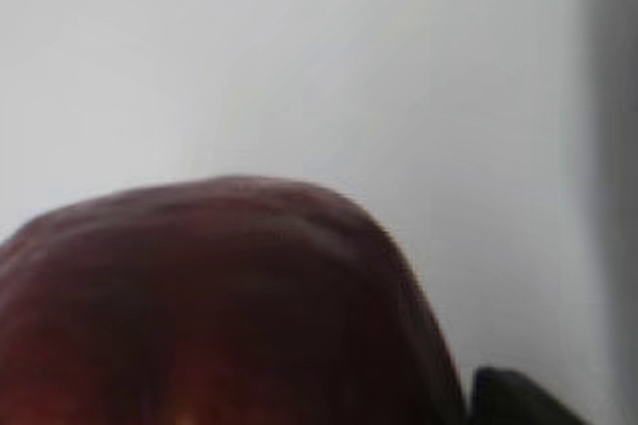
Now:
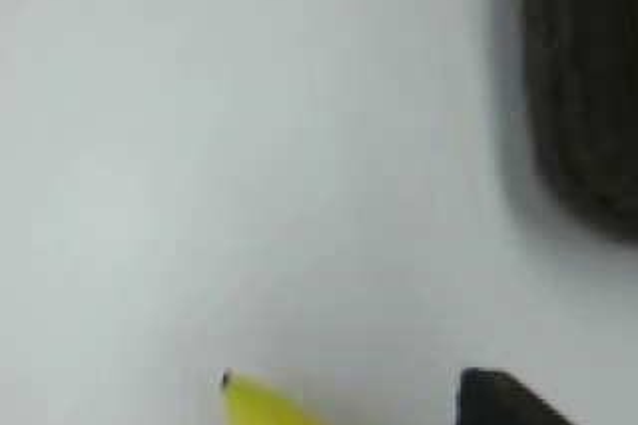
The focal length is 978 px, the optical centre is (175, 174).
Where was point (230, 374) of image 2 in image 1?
out of view
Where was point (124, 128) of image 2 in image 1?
hidden
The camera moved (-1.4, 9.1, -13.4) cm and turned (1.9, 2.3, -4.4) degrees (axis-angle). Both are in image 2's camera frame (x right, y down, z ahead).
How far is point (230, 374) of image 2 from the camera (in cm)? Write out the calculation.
In image 1: out of view, so can't triangulate
Depth by eye: about 40.2 cm
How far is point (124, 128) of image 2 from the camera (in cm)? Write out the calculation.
In image 1: hidden, so can't triangulate
Depth by eye: about 42.5 cm
